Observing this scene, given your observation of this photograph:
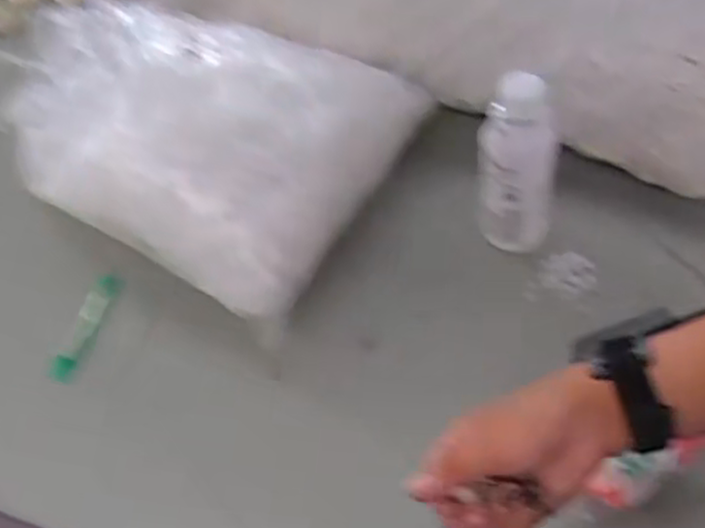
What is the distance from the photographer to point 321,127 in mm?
789

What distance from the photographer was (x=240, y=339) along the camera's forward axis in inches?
29.11

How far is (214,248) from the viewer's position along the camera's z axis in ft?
2.36

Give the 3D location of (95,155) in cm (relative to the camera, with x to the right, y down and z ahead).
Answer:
(-24.1, -10.5, 76.1)

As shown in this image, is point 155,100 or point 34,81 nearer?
point 155,100

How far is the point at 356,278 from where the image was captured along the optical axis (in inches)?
29.58

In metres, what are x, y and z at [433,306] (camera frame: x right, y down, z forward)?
(0.081, 0.042, 0.753)

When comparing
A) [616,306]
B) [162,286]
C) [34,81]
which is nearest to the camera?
[616,306]

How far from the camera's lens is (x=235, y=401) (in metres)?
0.81

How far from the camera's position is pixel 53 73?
93.2cm

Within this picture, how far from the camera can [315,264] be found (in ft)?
2.42

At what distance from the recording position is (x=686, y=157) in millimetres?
736

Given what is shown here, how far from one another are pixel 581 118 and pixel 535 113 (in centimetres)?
14.8

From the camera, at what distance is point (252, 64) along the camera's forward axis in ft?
2.56

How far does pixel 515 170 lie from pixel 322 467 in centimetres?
36.9

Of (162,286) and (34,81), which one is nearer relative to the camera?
(162,286)

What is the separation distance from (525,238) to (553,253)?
0.04 m

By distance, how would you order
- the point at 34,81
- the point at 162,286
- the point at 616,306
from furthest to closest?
the point at 34,81
the point at 162,286
the point at 616,306

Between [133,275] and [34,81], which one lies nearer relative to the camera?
[133,275]

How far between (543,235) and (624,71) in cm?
18.1

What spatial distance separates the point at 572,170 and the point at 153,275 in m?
0.46

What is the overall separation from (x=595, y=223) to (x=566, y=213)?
0.105ft

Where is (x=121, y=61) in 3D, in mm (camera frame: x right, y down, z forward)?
(-225, -201, 781)
